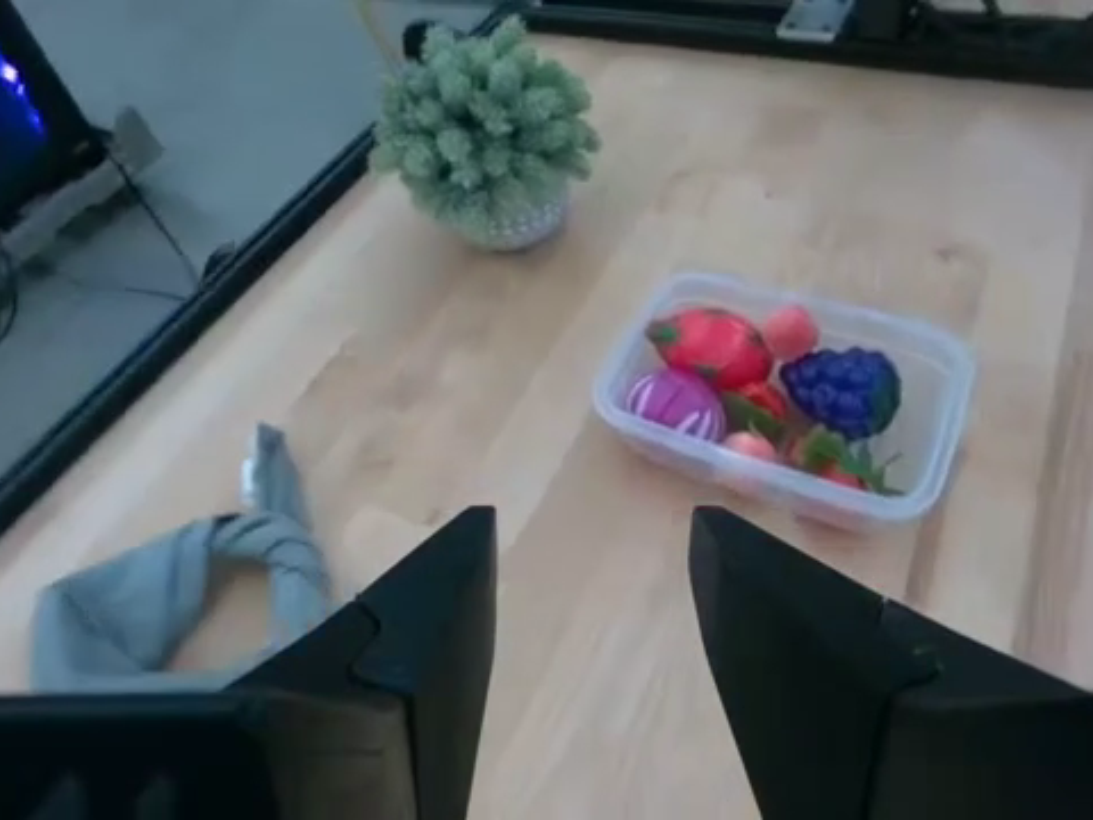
width (the green plant at column 483, row 133):
124 millimetres
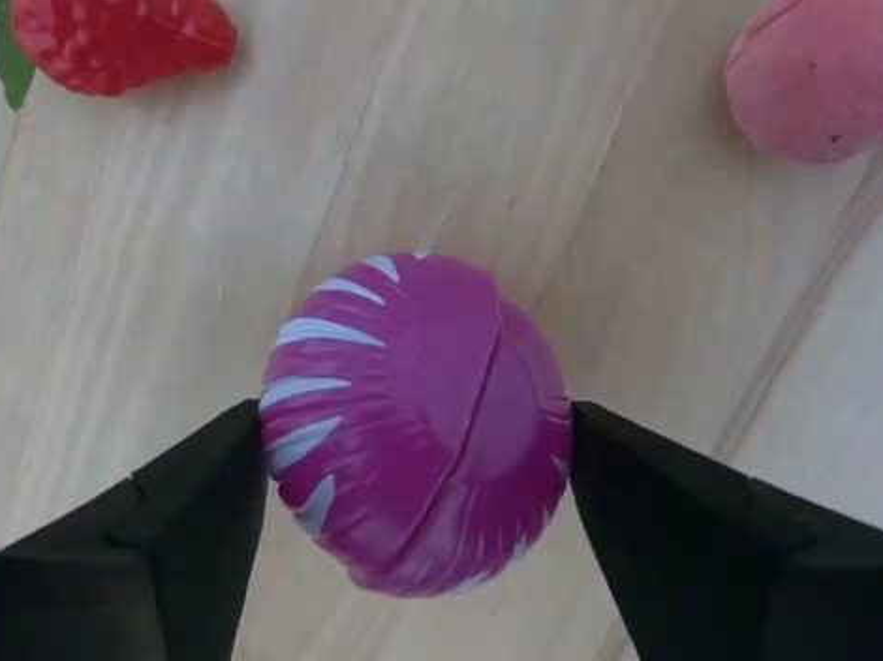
width (the magenta striped ball at column 418, row 406):
48 millimetres
